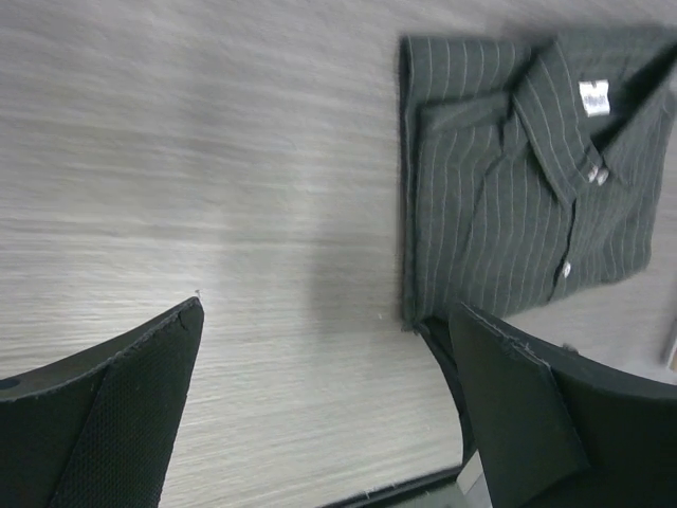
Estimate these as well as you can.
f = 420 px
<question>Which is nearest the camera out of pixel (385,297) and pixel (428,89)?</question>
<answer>pixel (428,89)</answer>
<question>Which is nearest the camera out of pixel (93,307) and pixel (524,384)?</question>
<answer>pixel (524,384)</answer>
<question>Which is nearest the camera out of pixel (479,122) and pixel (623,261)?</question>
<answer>pixel (479,122)</answer>
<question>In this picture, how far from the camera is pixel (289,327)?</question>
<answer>10.8 inches from the camera.</answer>
